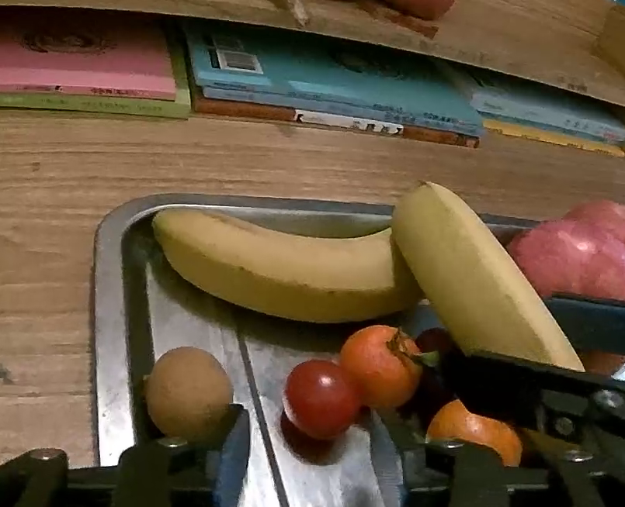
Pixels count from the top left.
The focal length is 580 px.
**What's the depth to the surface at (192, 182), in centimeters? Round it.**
28 cm from the camera.

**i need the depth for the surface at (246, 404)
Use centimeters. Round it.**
Looks like 19 cm.

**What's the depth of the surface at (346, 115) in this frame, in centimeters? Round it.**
I'd say 38 cm.

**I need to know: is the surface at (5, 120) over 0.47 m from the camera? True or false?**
False

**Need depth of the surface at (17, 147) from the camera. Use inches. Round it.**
Approximately 10 in.

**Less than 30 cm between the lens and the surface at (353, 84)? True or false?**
False

